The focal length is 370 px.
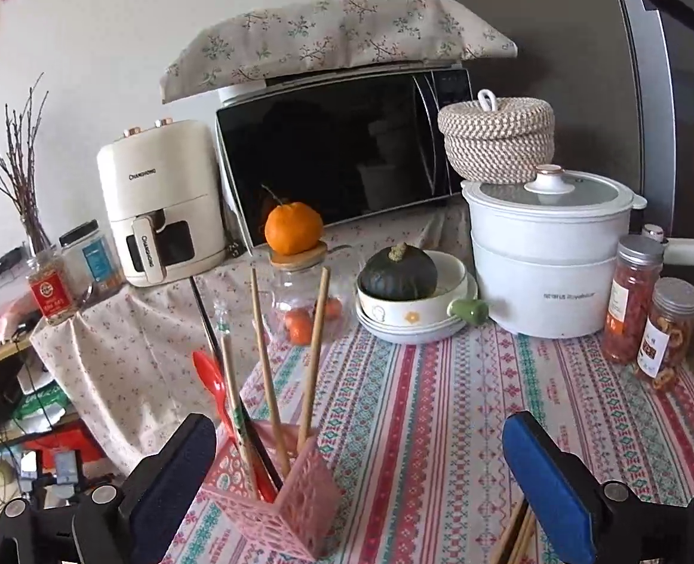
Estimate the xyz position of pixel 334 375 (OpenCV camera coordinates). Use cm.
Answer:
(-1.6, 11.7, 45.2)

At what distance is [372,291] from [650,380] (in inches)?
14.23

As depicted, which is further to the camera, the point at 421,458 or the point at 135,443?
the point at 135,443

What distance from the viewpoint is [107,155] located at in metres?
0.539

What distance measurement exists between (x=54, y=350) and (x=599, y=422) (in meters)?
0.918

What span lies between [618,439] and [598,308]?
6.56 inches

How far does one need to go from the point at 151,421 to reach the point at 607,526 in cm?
75.7

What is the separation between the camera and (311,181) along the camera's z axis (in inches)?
23.21

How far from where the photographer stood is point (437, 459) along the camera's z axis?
30.9 cm

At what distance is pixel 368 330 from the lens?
53.0cm

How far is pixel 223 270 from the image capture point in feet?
2.133

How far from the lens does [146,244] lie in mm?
545

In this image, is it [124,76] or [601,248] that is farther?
[124,76]

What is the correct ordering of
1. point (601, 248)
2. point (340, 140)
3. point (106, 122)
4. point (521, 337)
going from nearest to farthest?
point (601, 248), point (521, 337), point (340, 140), point (106, 122)

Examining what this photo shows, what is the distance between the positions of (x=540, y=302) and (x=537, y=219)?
10.2 centimetres

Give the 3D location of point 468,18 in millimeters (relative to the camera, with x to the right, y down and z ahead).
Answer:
(204, -468, 498)

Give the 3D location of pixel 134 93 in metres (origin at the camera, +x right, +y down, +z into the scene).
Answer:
(-0.515, -0.467, 0.699)

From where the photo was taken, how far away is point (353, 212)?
0.634 metres

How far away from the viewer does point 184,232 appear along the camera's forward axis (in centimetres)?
61.5

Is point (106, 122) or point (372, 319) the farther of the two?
point (106, 122)

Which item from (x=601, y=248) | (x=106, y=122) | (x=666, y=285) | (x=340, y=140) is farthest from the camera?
(x=106, y=122)

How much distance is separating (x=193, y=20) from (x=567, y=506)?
3.354 feet

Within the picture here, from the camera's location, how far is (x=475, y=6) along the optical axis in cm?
66.6
